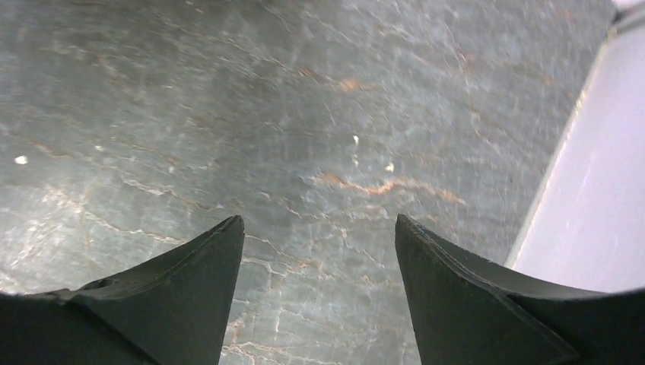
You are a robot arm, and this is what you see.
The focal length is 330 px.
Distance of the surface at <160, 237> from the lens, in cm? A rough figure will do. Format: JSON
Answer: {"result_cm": 29}
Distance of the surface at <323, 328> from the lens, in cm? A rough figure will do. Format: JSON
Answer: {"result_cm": 32}
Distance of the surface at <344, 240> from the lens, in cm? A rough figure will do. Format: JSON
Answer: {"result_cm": 33}
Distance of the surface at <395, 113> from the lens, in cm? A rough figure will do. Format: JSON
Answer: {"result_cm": 35}
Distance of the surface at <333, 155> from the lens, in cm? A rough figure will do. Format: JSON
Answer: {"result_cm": 33}
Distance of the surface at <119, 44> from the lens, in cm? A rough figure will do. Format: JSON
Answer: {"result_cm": 28}
